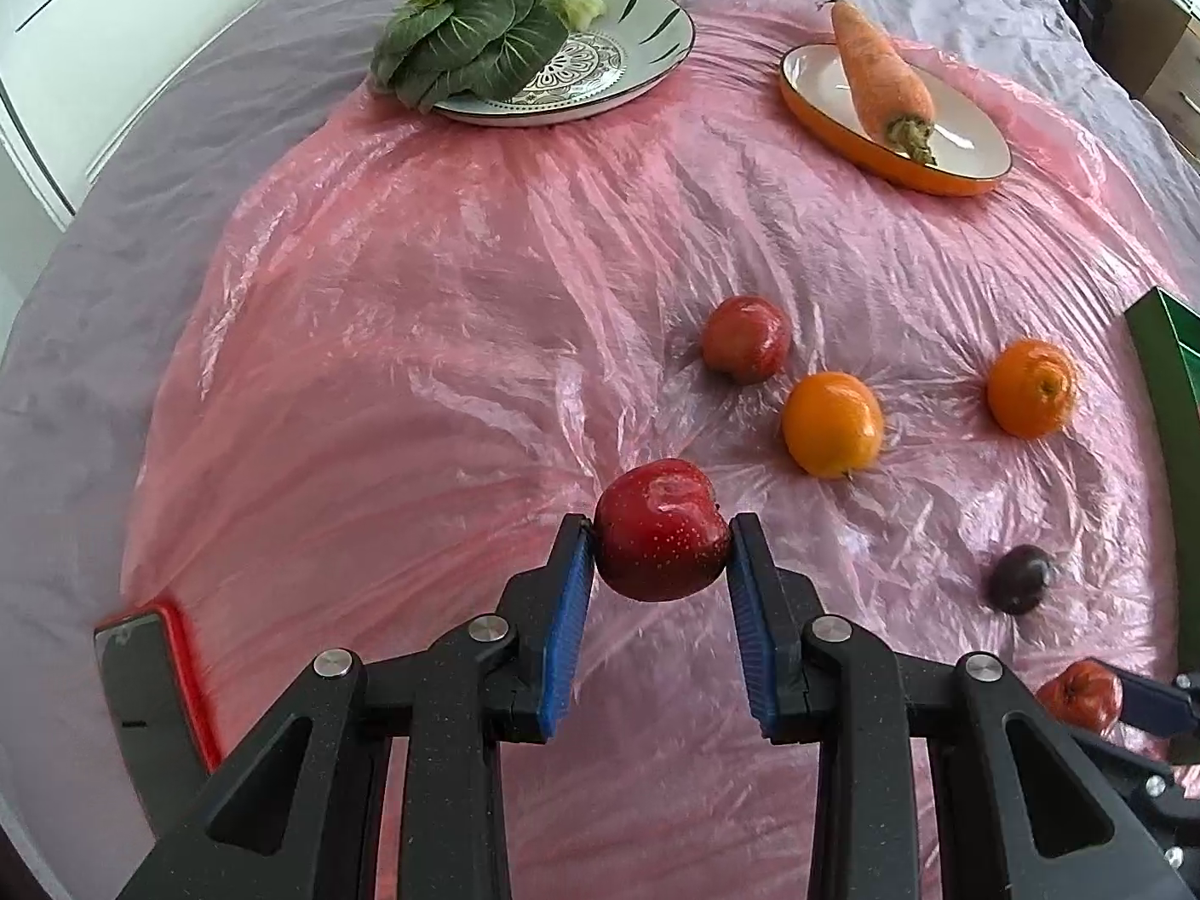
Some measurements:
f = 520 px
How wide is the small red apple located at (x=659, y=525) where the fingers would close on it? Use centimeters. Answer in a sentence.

Width-wise, the small red apple located at (x=659, y=525) comes in at 2.9cm.

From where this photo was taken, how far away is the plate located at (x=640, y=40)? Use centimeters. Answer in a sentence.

In this image, the depth of the plate located at (x=640, y=40) is roughly 31.0cm.

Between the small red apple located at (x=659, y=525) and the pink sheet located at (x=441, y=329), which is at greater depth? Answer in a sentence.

Comparing the small red apple located at (x=659, y=525) with the pink sheet located at (x=441, y=329), the object at greater depth is the pink sheet.

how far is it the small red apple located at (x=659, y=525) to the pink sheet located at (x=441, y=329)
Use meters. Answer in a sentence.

The straight-line distance between the small red apple located at (x=659, y=525) and the pink sheet located at (x=441, y=329) is 0.114m.

